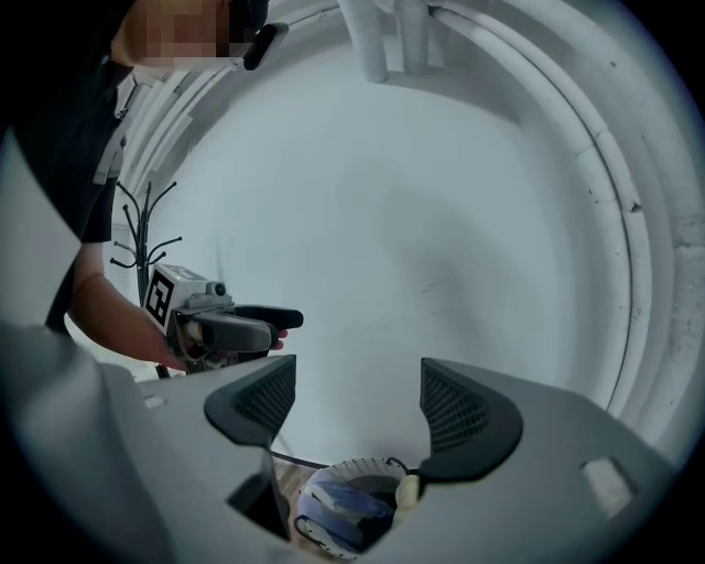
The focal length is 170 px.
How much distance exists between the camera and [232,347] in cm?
12.1

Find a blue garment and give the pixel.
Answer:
(344, 500)

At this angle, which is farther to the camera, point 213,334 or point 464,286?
point 464,286

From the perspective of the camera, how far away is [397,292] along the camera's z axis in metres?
0.539

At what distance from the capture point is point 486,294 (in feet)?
1.517

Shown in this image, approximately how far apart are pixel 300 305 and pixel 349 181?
51.7cm

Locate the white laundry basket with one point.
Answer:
(359, 465)

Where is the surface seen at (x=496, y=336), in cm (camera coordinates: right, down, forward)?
(48.0, 20.2, 45.4)

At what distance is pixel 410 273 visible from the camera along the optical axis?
526 mm

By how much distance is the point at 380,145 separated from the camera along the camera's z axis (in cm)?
53.4

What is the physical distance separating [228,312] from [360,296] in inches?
16.99

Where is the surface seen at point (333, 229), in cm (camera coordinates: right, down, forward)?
(-8.5, -17.7, 59.1)

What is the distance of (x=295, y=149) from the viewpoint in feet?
2.062

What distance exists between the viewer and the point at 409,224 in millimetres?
523

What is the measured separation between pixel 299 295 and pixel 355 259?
26.8cm

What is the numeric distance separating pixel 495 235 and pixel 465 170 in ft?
0.819

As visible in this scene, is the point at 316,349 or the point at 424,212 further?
the point at 316,349

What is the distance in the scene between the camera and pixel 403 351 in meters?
0.536

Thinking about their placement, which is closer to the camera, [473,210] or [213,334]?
[213,334]
